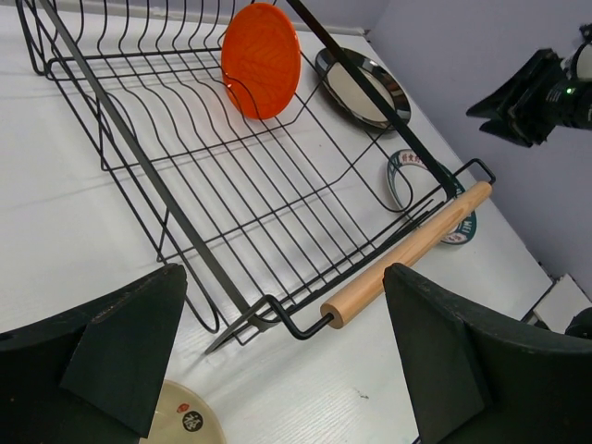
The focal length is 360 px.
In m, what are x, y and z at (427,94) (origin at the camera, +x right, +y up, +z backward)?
(0.312, 0.320, -0.870)

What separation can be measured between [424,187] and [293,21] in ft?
1.483

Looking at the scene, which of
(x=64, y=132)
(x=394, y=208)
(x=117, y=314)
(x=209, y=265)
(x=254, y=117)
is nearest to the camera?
(x=117, y=314)

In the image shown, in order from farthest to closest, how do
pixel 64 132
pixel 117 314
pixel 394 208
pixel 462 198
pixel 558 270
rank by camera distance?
pixel 558 270 → pixel 394 208 → pixel 64 132 → pixel 462 198 → pixel 117 314

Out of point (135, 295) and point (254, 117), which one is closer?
point (135, 295)

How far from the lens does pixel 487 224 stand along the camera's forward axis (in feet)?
2.329

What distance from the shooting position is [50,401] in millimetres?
69

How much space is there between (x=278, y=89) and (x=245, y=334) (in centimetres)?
33.0

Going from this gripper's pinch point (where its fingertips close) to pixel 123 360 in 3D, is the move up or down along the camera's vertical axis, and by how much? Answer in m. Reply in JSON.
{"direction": "down", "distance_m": 0.020}

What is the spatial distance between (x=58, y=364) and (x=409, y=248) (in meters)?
0.239

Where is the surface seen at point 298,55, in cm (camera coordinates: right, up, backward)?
(-0.1, 22.4, -46.8)

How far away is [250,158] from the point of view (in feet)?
1.674

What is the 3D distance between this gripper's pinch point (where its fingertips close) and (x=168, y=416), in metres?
0.239

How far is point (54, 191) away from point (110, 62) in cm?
22.2

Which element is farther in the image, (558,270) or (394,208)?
(558,270)

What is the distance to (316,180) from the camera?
55.0 cm

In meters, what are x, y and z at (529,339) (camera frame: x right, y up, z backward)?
(0.045, -0.022, -0.069)

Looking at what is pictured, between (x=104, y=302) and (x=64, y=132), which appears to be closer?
(x=104, y=302)

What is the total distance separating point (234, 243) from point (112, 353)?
341mm

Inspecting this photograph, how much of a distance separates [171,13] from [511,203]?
0.770 m

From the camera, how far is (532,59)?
1.554 feet

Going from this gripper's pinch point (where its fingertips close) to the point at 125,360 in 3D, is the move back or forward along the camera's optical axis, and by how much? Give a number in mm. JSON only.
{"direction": "back", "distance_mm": 52}

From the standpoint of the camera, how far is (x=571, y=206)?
27.99 inches

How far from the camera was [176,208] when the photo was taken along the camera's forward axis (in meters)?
0.259

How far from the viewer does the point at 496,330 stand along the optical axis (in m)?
0.076

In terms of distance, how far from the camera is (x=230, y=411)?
1.111ft

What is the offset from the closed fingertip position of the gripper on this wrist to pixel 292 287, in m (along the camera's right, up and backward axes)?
(-0.001, -0.056, -0.287)
